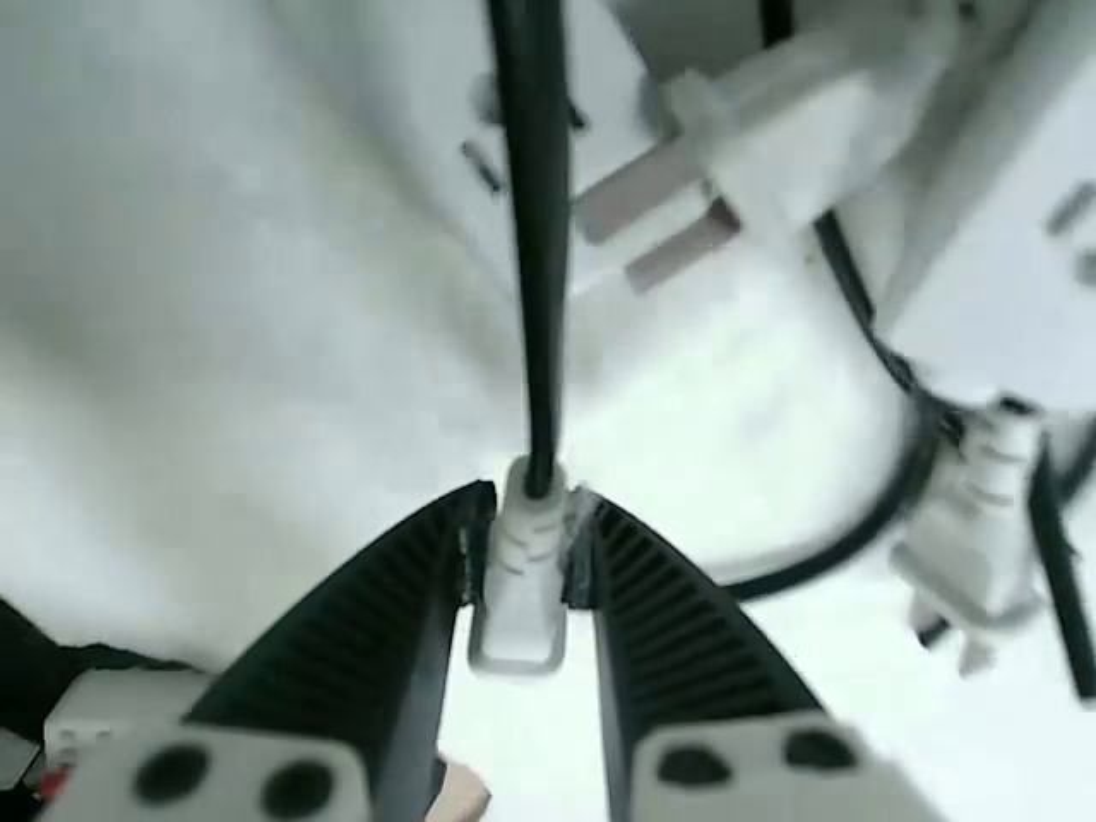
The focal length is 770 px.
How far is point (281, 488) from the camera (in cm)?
15.6
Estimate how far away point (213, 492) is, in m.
0.16
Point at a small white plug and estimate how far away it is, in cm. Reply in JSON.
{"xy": [519, 620], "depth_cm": 11.3}
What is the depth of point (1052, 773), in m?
0.18
